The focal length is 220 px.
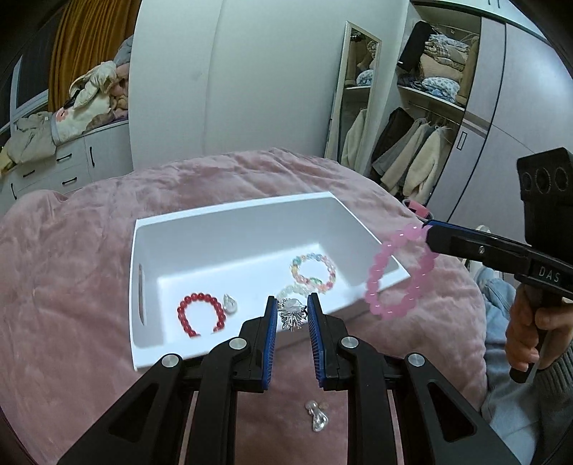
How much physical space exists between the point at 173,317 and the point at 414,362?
0.275 meters

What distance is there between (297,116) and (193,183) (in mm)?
1037

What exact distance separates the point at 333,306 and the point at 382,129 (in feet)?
6.217

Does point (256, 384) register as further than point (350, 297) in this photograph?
No

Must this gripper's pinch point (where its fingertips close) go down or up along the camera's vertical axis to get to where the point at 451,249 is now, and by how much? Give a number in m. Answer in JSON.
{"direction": "up", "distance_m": 0.033}

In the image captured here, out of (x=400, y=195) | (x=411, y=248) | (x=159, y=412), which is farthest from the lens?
(x=400, y=195)

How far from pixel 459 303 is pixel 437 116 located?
181.8 cm

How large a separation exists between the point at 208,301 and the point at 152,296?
0.077m

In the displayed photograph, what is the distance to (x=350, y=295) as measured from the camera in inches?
7.80

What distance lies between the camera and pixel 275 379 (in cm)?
21.2

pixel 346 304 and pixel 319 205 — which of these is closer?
pixel 346 304

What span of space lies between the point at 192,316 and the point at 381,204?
1.536 feet

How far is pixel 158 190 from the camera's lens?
0.412 m

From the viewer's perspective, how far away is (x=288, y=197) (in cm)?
31.0

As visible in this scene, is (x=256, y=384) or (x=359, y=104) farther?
(x=359, y=104)

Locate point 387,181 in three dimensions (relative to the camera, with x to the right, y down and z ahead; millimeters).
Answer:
(817, -537, 1626)

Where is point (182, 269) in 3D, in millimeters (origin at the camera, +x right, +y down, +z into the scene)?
(-155, 33, 295)

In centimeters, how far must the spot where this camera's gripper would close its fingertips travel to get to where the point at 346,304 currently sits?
8.2

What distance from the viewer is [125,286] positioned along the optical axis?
9.72 inches

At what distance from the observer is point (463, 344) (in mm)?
244

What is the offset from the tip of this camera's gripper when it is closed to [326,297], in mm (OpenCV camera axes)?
(35, 11, 63)

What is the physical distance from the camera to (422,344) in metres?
0.253

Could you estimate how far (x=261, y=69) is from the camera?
0.875 meters

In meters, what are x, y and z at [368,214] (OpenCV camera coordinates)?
(0.180, -0.073, 0.466)

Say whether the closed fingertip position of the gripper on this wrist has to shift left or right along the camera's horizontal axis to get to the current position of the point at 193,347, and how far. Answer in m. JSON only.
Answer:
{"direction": "left", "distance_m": 0.069}

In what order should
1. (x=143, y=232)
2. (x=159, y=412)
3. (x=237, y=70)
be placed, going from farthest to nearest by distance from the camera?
(x=237, y=70) → (x=143, y=232) → (x=159, y=412)

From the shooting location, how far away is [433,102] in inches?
49.80
